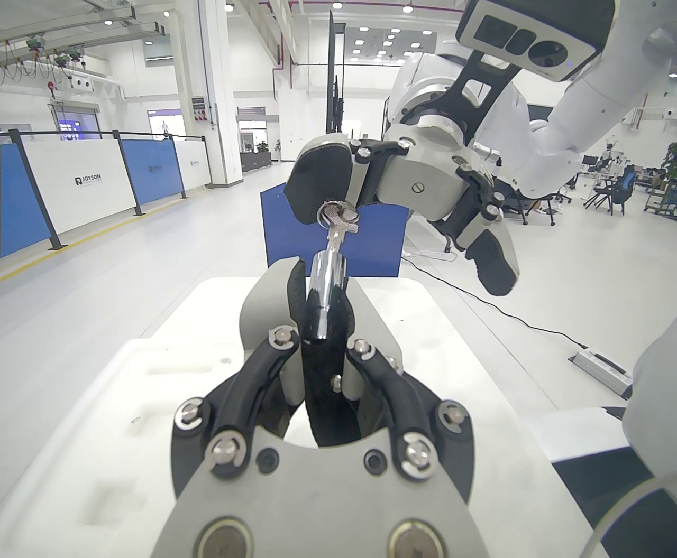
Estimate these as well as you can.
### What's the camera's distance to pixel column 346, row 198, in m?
0.167m

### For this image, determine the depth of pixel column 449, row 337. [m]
0.483m

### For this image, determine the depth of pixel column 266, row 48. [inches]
226.5in

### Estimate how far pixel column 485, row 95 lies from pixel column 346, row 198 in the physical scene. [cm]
14.0cm

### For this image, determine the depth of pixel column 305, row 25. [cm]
576.8cm

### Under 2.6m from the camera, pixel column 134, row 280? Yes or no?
yes

